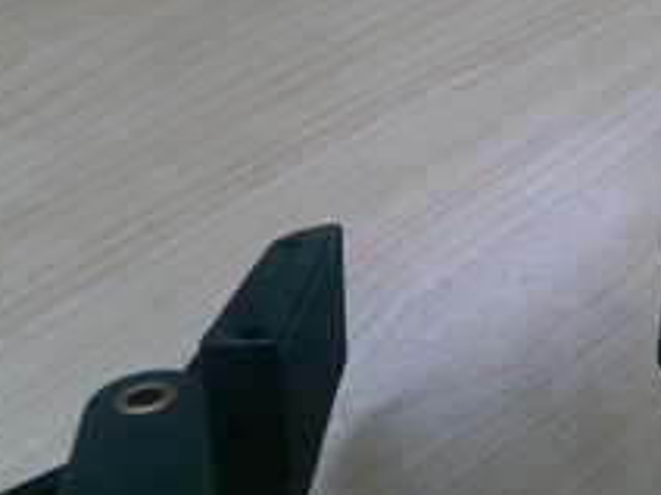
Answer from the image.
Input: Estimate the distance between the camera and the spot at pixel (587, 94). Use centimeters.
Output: 15.7 centimeters
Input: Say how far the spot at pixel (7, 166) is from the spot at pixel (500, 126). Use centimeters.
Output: 11.2 centimeters
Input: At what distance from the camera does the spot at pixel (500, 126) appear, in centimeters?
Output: 15.5 centimeters
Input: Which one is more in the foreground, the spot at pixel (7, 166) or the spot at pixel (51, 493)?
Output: the spot at pixel (51, 493)
